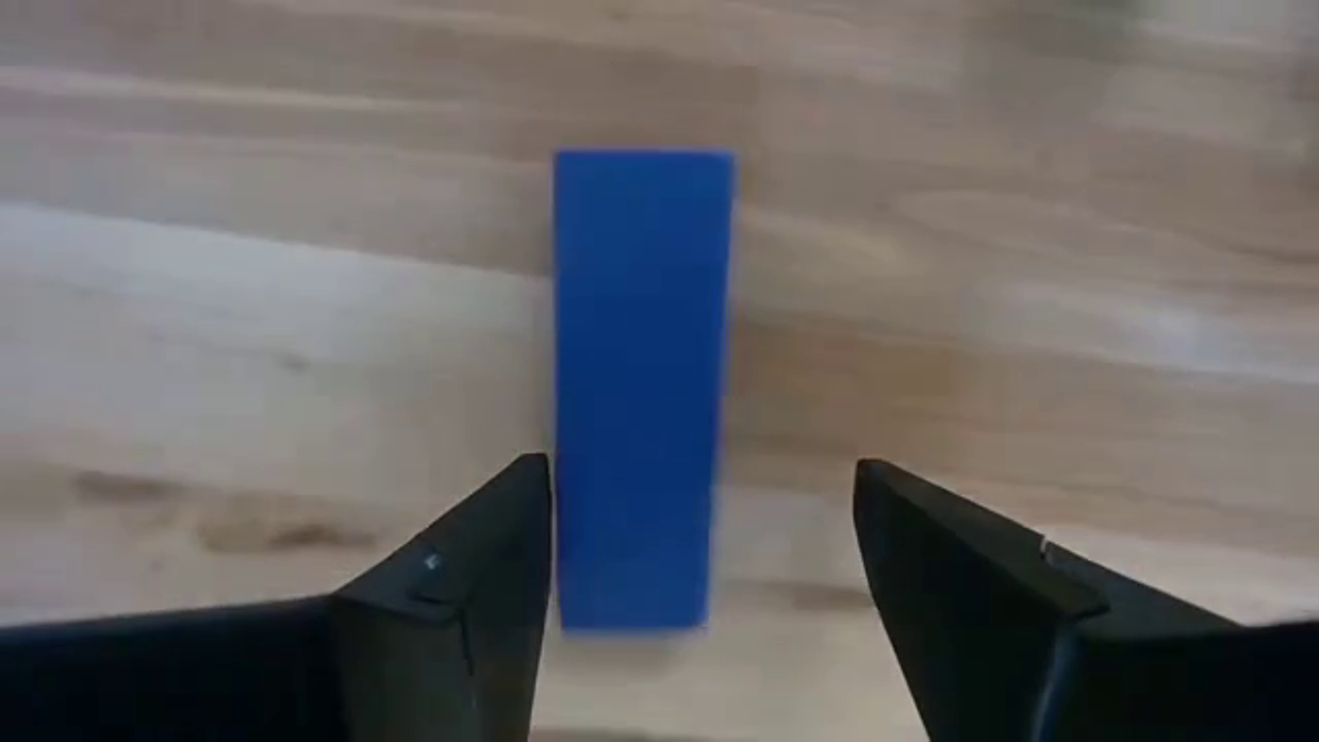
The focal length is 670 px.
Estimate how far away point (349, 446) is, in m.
0.115
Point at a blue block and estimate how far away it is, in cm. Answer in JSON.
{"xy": [644, 203], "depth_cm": 9.1}
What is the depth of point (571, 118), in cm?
10.1
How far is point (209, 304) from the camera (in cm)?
10.7
